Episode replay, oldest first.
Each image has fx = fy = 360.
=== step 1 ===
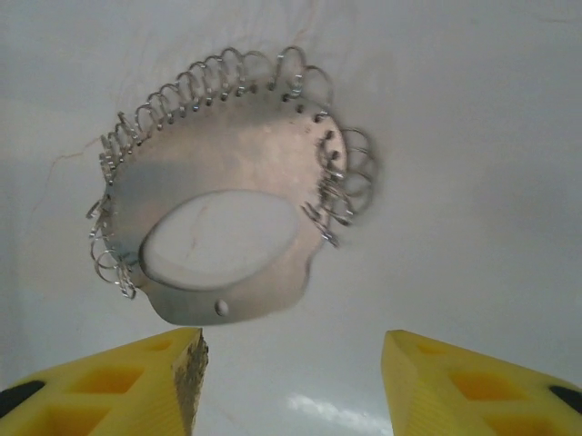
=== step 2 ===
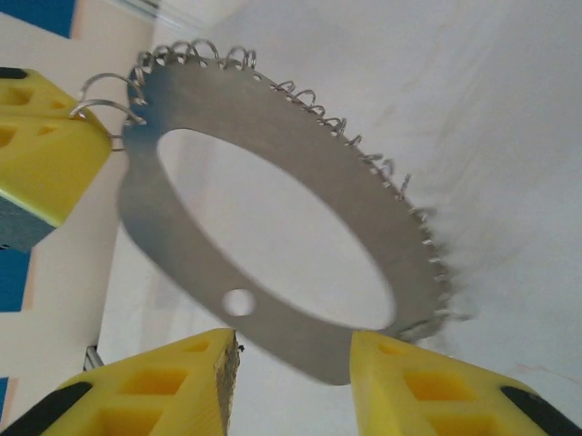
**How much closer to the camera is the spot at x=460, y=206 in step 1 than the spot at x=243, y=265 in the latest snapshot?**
0.213 m

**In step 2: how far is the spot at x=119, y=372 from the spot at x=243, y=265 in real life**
0.278 m

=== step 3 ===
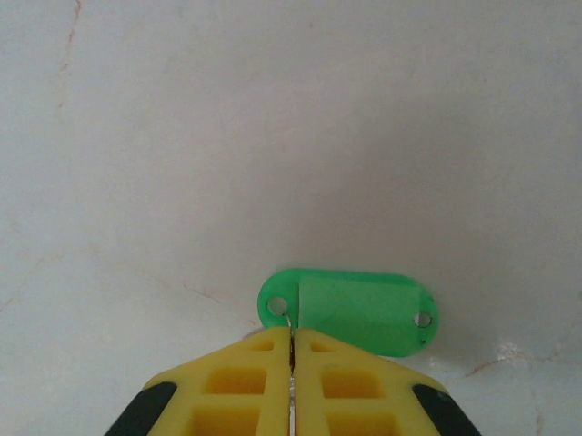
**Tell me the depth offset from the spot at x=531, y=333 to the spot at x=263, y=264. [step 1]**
0.056 m

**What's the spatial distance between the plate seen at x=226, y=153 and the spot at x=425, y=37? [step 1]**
0.105 m

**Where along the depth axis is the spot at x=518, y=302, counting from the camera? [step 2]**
0.165 m

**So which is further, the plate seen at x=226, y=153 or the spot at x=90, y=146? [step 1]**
the spot at x=90, y=146

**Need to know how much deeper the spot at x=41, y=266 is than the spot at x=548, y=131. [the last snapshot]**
0.057 m

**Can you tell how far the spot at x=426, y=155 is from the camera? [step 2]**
0.213 m

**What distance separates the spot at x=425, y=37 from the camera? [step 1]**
0.135 m

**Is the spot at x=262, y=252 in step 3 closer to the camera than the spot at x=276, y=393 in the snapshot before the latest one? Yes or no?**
yes

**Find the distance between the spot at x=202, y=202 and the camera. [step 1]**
0.197 m

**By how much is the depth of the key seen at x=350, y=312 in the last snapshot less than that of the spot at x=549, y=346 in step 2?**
0.058 m

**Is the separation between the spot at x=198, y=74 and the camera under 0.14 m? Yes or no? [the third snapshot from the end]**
no

